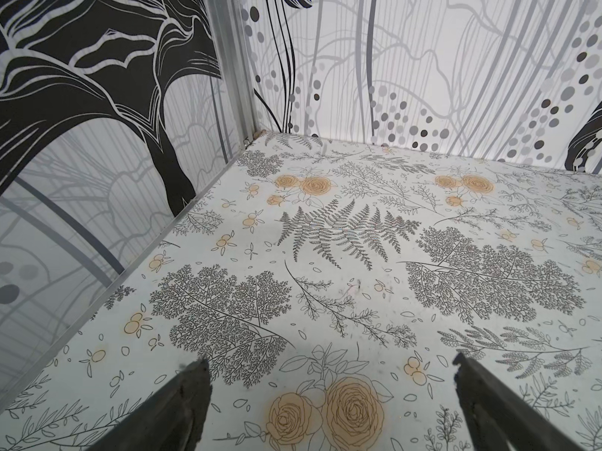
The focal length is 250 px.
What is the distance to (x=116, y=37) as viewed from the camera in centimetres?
26.4

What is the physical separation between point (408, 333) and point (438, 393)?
0.040m

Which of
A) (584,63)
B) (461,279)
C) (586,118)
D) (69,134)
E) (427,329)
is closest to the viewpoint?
(427,329)

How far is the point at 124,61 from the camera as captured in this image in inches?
10.76

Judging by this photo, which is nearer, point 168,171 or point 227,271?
point 227,271

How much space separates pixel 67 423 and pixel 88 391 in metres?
0.016

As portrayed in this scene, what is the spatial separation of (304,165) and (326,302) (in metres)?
0.212

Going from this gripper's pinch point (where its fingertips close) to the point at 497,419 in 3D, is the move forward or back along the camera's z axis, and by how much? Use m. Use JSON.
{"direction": "back", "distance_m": 0.030}

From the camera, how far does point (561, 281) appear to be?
0.688ft

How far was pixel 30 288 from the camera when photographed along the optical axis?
230 millimetres

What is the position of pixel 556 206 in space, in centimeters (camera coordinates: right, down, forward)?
(32.1, -2.2, 28.7)

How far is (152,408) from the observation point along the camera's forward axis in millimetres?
76

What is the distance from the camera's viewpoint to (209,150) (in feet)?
1.309

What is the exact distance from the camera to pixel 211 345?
0.194 metres

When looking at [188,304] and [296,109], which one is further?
[296,109]

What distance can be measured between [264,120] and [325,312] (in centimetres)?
38.3

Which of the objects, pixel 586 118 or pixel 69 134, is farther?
pixel 586 118

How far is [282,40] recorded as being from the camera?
39.5 cm

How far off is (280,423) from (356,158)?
1.059ft

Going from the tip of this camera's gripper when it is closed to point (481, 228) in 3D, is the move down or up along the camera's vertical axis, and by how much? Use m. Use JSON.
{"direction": "up", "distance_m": 0.048}

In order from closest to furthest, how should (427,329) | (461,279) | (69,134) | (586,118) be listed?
(427,329)
(461,279)
(69,134)
(586,118)

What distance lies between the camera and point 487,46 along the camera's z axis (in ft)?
1.048

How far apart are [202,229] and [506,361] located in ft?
0.959

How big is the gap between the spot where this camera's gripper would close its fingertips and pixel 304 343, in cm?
10.0

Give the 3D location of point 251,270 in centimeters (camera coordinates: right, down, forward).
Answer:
(-4.4, 3.9, 24.0)

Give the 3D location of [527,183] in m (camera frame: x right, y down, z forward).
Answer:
(0.320, -0.055, 0.327)

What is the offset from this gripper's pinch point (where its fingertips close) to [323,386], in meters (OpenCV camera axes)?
(0.006, 0.050, 0.074)
